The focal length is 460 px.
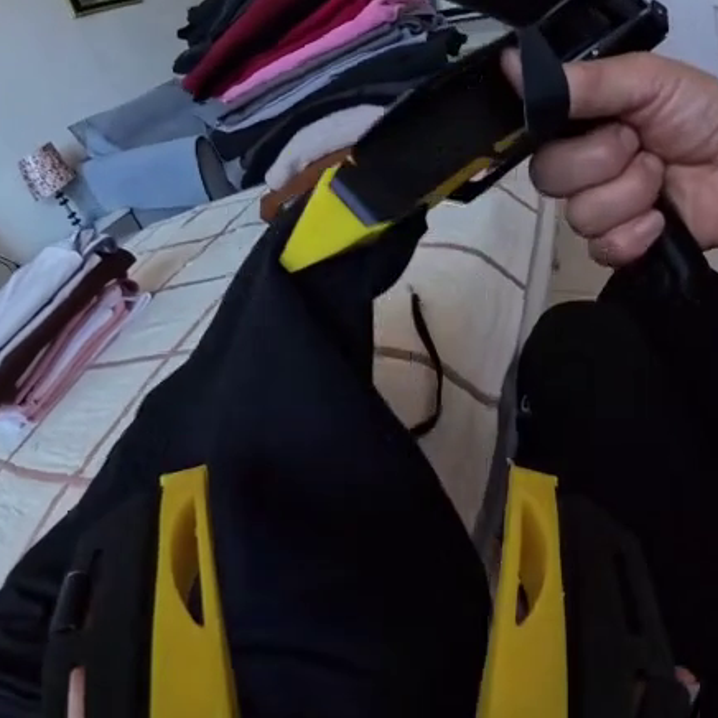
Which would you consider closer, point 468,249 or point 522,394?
point 522,394

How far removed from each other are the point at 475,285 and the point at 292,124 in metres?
0.354

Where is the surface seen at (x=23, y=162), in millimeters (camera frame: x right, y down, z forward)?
(-1581, -1061, 1844)

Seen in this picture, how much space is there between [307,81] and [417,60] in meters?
0.136

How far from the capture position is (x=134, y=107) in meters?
2.293

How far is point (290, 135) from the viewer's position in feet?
2.059

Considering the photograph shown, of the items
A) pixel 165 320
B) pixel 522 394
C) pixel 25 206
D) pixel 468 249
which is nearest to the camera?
pixel 522 394

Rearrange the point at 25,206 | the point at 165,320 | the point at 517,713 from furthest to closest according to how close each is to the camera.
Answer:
the point at 25,206 → the point at 165,320 → the point at 517,713

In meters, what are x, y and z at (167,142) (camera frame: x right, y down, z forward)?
(-0.797, -0.971, 1.832)

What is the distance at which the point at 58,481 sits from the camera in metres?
0.382

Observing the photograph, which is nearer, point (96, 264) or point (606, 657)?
point (606, 657)

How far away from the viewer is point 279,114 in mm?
587

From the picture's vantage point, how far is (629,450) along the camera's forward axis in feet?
0.893

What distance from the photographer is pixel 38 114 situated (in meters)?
1.969

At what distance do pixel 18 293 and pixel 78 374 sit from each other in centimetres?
15.0

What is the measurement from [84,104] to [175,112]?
0.527m

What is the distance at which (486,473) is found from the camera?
1.094ft

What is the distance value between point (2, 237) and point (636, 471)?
2.562 metres

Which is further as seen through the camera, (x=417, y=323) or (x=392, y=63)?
(x=392, y=63)

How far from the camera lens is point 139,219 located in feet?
7.039

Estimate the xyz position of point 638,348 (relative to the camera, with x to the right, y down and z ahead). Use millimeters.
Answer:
(217, -18, 328)

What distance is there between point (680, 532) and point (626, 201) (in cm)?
18.6

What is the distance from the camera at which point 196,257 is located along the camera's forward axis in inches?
29.73
